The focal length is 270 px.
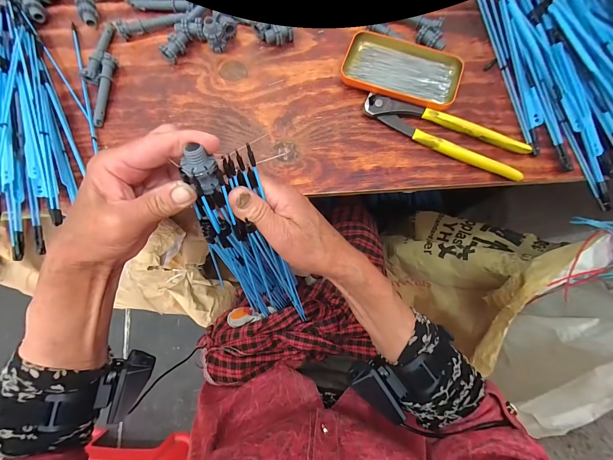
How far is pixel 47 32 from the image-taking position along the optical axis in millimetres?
389

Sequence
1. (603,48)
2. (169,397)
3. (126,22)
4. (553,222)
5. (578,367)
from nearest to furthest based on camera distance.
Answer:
(603,48) → (126,22) → (578,367) → (553,222) → (169,397)

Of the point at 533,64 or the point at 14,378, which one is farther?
the point at 533,64

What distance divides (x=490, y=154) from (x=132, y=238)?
401mm

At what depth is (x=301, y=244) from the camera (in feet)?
0.751

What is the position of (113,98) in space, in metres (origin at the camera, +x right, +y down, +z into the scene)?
(-0.260, -0.177, 0.363)

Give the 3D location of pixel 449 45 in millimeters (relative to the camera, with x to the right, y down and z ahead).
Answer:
(198, -255, 372)

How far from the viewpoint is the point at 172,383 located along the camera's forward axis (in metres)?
1.028

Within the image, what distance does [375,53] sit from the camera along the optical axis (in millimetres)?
363

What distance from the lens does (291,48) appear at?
0.375 meters

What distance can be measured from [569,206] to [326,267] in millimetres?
768

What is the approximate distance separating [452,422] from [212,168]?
12.48 inches

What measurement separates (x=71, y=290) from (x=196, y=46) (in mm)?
350

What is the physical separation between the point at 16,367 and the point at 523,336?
0.752 meters

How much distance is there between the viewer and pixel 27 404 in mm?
237

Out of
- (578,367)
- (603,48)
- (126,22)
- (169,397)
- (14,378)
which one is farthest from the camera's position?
(169,397)

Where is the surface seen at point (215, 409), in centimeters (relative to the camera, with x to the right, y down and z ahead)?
(-12.6, 24.9, 37.3)

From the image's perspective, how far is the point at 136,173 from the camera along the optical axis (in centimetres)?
20.4

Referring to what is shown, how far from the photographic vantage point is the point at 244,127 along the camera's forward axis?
13.81 inches

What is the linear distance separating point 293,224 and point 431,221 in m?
0.696

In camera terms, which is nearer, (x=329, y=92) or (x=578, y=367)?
(x=329, y=92)

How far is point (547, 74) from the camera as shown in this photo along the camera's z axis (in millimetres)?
339

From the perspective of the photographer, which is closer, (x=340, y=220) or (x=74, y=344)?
(x=74, y=344)
